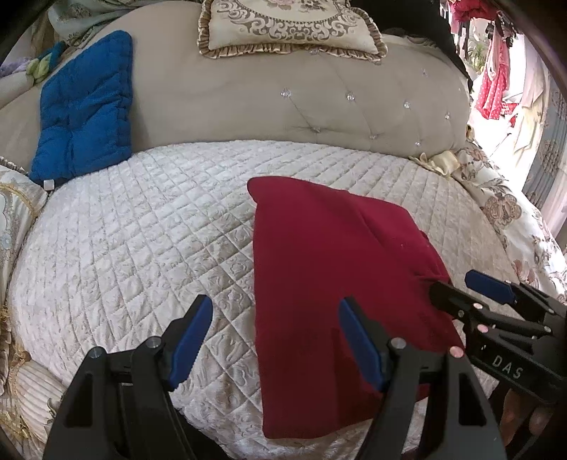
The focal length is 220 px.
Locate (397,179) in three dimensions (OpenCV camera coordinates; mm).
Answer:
(271, -138, 408)

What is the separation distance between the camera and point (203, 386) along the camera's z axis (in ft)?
0.518

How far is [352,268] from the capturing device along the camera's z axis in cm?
17.6

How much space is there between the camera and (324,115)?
1.516 feet

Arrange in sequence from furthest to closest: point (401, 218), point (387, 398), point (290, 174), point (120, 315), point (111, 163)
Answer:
point (111, 163) > point (290, 174) > point (401, 218) > point (120, 315) > point (387, 398)

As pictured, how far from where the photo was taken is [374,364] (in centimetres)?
6.6

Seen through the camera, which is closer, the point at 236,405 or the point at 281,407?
the point at 281,407

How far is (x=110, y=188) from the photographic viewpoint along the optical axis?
0.375 metres

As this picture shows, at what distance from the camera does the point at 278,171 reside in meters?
0.397

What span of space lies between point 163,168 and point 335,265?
1.381 feet

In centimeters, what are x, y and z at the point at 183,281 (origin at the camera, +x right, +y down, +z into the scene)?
(-10.5, 4.5, 23.2)

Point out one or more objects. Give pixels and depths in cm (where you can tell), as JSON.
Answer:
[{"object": "gold patterned pillow", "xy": [291, 28]}, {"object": "white quilted bedspread", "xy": [141, 230], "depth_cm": 29.1}, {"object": "blue cushion", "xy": [85, 110]}]

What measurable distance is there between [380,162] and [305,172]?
0.693 ft

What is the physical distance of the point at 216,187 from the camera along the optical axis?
14.26 inches

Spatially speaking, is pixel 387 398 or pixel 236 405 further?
pixel 236 405

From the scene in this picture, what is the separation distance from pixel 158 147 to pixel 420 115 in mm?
754

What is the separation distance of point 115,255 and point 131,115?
501mm

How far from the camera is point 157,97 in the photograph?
44.4 cm
